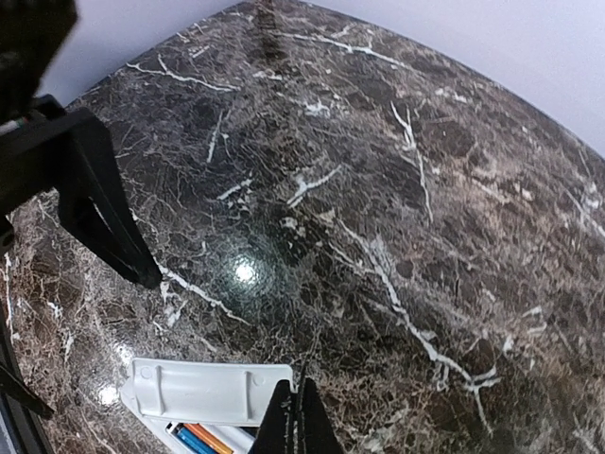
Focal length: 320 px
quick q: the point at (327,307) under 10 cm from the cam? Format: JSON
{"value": false}

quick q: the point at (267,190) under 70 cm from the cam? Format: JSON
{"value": true}

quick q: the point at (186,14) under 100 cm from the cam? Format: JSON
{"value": true}

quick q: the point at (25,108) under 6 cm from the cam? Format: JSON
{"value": false}

